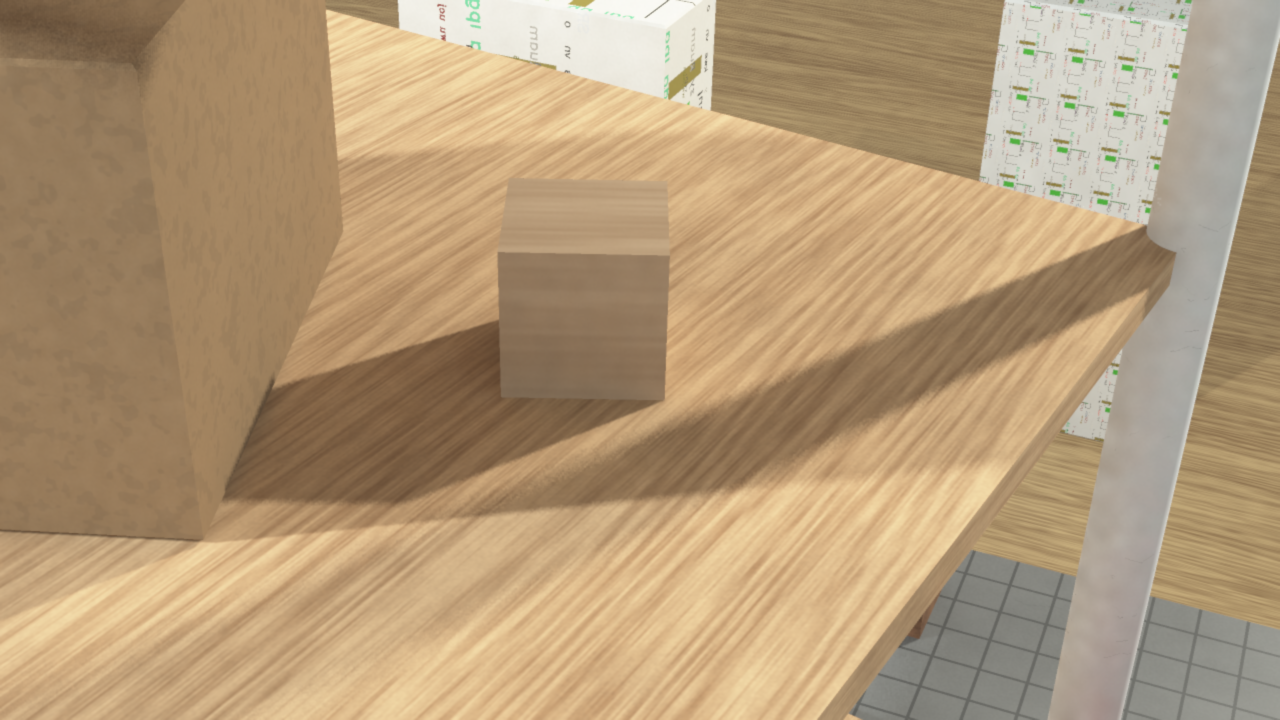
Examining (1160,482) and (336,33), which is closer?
(1160,482)

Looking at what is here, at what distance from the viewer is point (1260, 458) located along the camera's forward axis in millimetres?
2211

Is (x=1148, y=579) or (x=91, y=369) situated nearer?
(x=91, y=369)

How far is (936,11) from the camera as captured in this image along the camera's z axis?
3.66m

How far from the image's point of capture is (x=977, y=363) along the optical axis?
1.039 feet

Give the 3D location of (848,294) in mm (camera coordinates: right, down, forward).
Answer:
(42, -13, 338)

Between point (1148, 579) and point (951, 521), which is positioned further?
point (1148, 579)

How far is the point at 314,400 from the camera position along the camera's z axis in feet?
0.99

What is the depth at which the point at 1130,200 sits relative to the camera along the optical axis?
6.740 feet

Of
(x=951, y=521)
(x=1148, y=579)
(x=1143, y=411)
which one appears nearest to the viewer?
(x=951, y=521)

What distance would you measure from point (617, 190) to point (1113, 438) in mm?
147

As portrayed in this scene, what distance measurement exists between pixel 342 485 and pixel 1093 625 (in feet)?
0.70

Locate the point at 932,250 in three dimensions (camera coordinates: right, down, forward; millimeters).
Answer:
(62, -23, 356)

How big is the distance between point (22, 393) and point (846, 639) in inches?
5.07

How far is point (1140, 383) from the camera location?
37.6cm

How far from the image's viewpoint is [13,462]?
25.8cm

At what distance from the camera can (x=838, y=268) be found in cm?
34.8

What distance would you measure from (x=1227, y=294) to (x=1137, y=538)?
2340mm

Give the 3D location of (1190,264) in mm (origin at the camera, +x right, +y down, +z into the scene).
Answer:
(118, -20, 358)

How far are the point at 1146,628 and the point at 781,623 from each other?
316mm

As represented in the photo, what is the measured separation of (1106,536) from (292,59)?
0.22 meters

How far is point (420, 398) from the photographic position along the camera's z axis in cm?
30.2

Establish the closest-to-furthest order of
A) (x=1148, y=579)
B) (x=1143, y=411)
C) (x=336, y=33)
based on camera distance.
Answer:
1. (x=1143, y=411)
2. (x=1148, y=579)
3. (x=336, y=33)
